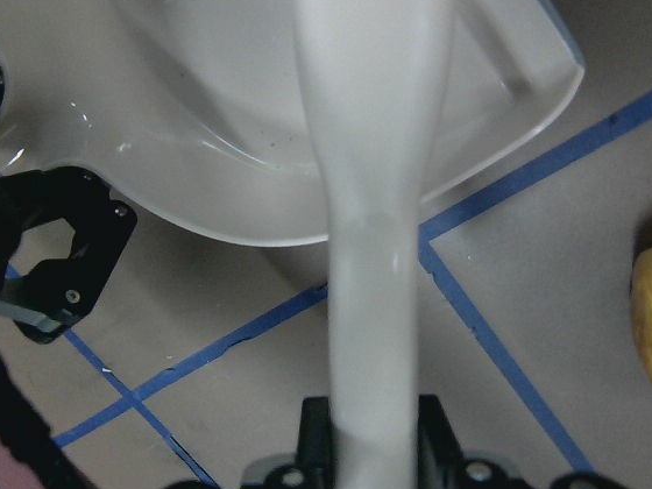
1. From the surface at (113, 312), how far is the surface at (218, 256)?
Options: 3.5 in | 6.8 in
3.5 in
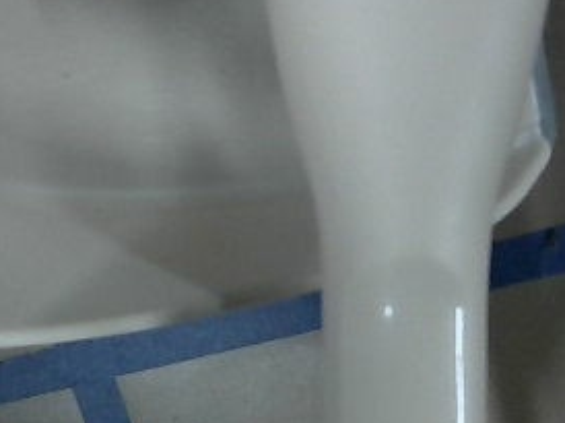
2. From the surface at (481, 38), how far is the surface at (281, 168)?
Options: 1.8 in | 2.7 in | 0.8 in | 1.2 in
2.7 in
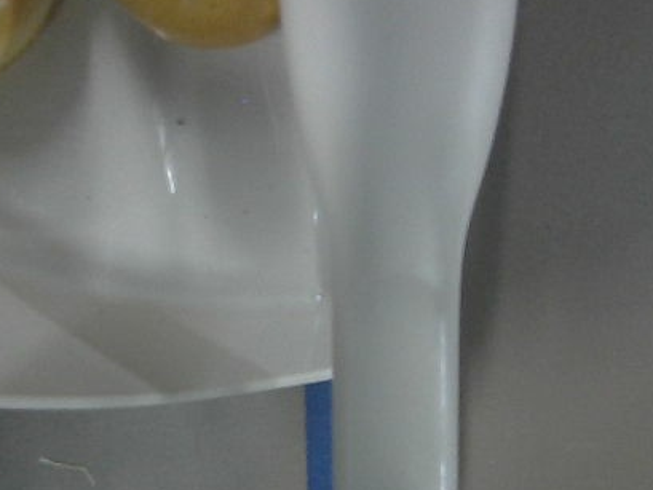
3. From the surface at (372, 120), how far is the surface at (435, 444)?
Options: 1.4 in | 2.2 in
2.2 in
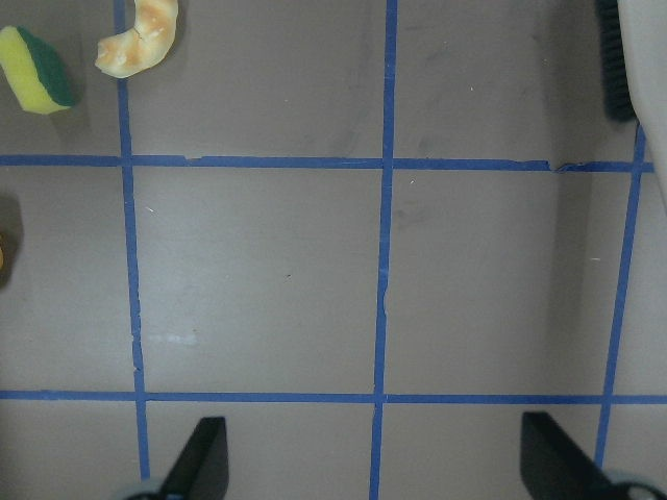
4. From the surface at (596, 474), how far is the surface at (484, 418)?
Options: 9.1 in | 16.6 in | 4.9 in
16.6 in
